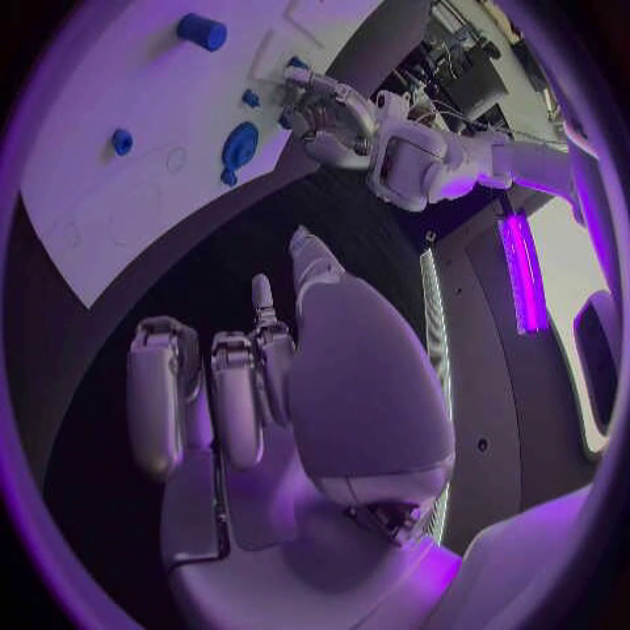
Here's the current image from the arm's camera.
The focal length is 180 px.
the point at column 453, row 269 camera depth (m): 1.872
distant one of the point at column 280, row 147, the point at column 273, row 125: point at column 280, row 147
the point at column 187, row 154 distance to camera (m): 0.130
